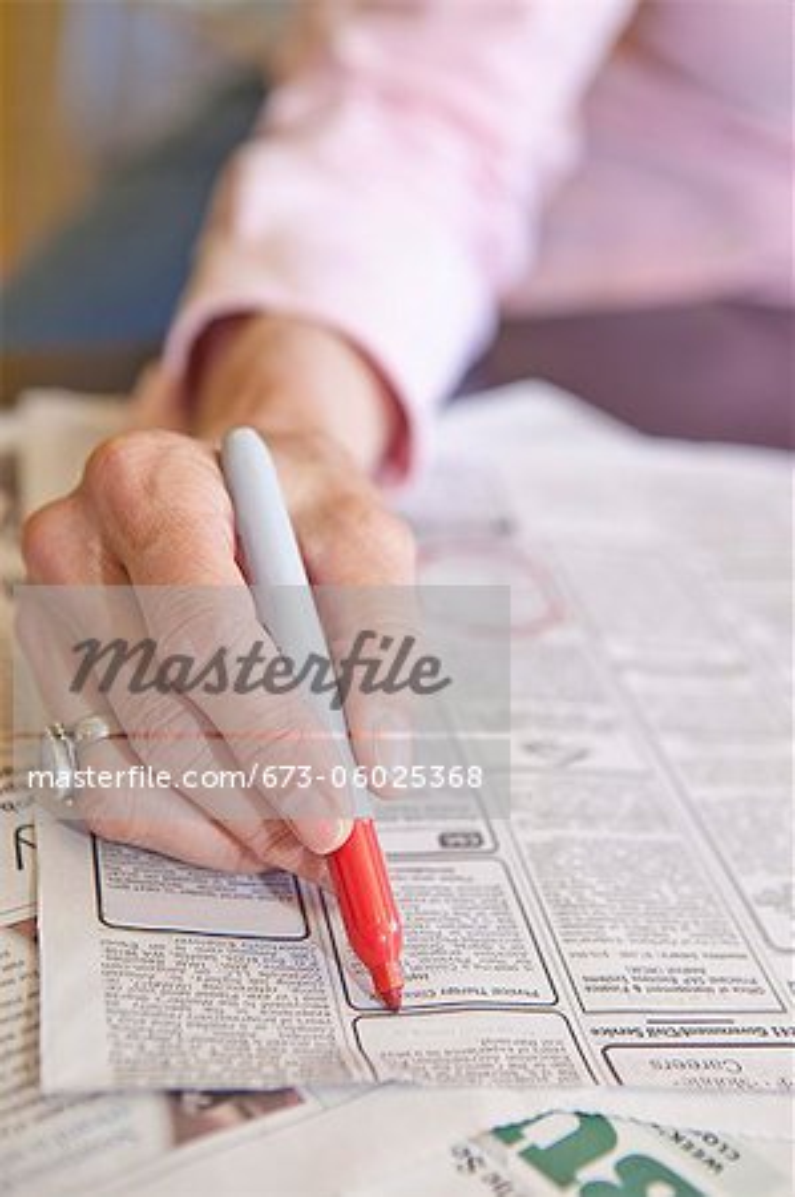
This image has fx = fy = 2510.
(1) The pen seen at (301, 642) from the spot at pixel (631, 456), distance?
[A] 7 centimetres
[B] 10 centimetres
[C] 16 centimetres
[D] 24 centimetres
Solution: [D] 24 centimetres
(2) For the spot at pixel (620, 682) and the pen seen at (301, 642), which is farther from the camera?
[A] the spot at pixel (620, 682)
[B] the pen seen at (301, 642)
Solution: [A] the spot at pixel (620, 682)
(3) How far away does the spot at pixel (240, 541) sit from the point where this was shot?
[A] 53 centimetres
[B] 33 centimetres
Solution: [A] 53 centimetres
(4) From the camera, how far is the spot at pixel (631, 456)?
[A] 155 centimetres
[B] 329 centimetres
[C] 73 centimetres
Solution: [C] 73 centimetres
(5) I'm wondering how far the spot at pixel (620, 682) is from the spot at pixel (240, 541).
[A] 12 centimetres
[B] 7 centimetres
[C] 3 centimetres
[D] 4 centimetres
Solution: [A] 12 centimetres
